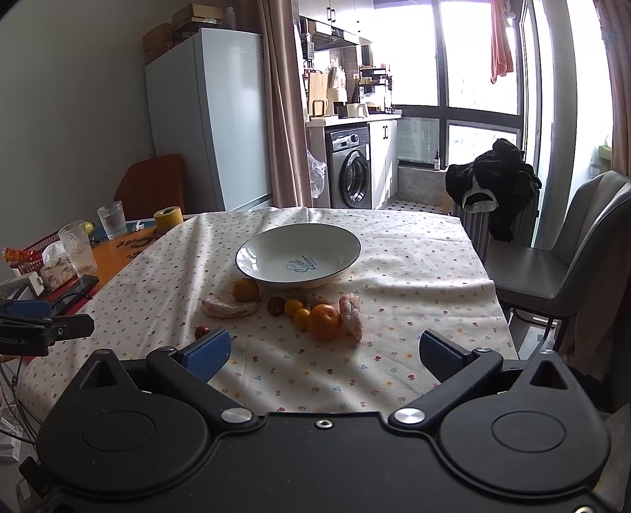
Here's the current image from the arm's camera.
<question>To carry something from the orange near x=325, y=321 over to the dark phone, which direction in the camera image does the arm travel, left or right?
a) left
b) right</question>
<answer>a</answer>
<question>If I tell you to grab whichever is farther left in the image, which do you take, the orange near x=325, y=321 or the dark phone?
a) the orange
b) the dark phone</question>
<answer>b</answer>
